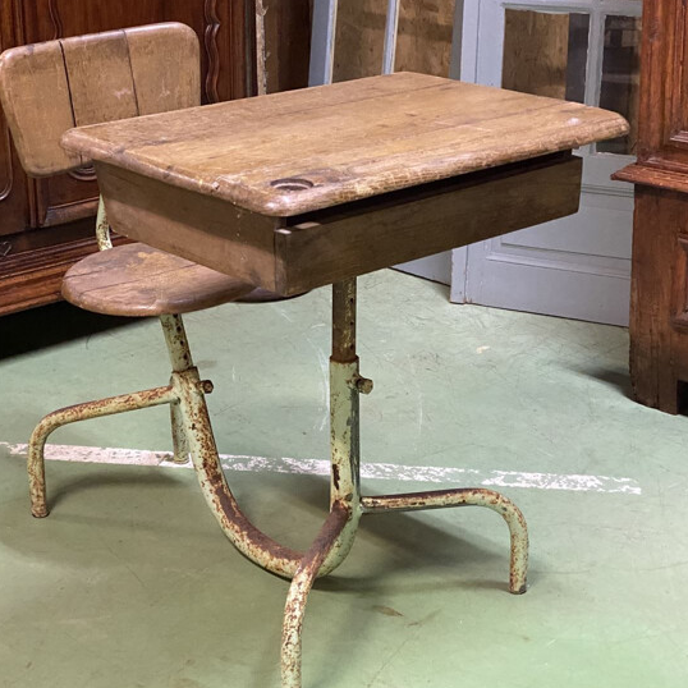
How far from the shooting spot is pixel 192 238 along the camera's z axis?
2.19m

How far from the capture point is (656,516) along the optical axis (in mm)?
2882

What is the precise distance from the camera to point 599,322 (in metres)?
3.93

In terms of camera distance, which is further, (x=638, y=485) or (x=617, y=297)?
(x=617, y=297)

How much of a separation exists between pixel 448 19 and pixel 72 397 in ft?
5.05

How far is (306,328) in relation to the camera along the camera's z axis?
389 centimetres

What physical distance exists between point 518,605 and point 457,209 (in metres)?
0.79

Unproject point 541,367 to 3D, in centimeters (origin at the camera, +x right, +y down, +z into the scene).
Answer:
(51, 6, 363)

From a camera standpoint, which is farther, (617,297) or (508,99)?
(617,297)

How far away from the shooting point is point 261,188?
199 centimetres

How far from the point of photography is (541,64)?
12.7 ft

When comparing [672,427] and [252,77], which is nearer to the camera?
[672,427]

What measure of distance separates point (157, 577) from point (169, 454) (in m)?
0.53

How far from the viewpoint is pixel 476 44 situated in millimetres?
3902

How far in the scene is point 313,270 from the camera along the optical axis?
2058mm

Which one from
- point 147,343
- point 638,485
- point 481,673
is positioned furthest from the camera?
point 147,343

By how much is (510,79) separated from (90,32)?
1.16 metres

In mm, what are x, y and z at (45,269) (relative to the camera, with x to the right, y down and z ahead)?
(-772, -193, 3628)

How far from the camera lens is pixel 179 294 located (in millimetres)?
2629

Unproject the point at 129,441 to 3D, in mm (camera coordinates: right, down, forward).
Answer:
(-494, 226, 3238)

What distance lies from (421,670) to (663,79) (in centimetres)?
150

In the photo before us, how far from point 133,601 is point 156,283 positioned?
60cm

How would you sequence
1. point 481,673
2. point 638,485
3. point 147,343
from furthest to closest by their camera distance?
point 147,343, point 638,485, point 481,673
